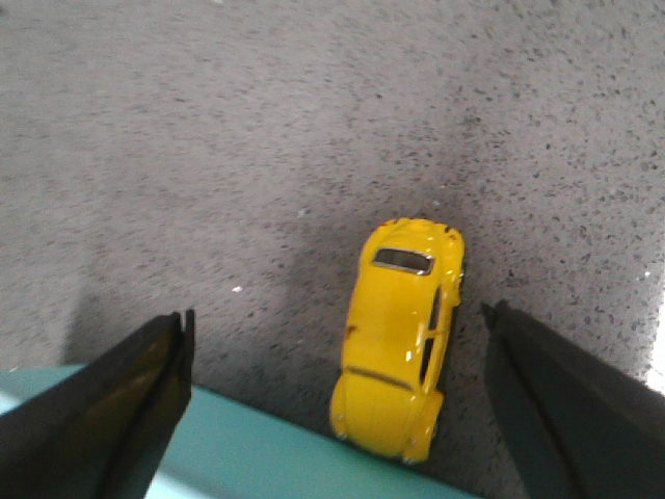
(1) What is the depth value of the point at (188, 190) in meters? Number only.
Solution: 0.306
(2) I want to know how far the point at (458, 203) is from the camera. Give it in meters. Number only.
Solution: 0.241
(3) Is it the case that the point at (209, 143) is closer to the camera than the point at (46, 110)? (Y/N)
Solution: Y
(4) How far is the point at (376, 269) from where the picture was taken in meters? Number only.
Solution: 0.216
(5) What is the depth value of the point at (362, 165) in meters? Number only.
Solution: 0.263
